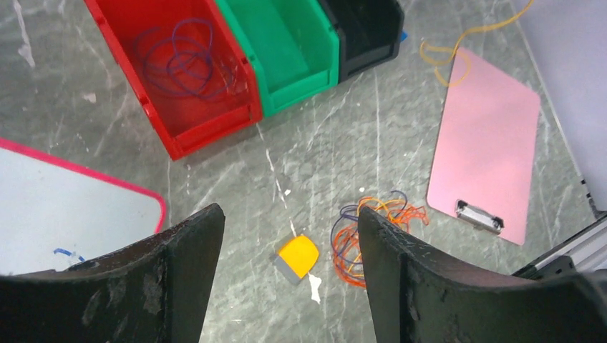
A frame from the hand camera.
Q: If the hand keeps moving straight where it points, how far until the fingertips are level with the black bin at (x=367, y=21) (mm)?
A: Roughly 407 mm
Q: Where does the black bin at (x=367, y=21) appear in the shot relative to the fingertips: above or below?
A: Above
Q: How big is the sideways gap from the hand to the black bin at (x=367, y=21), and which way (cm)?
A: Right: 10.3 cm
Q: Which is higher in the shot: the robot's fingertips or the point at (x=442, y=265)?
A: The robot's fingertips
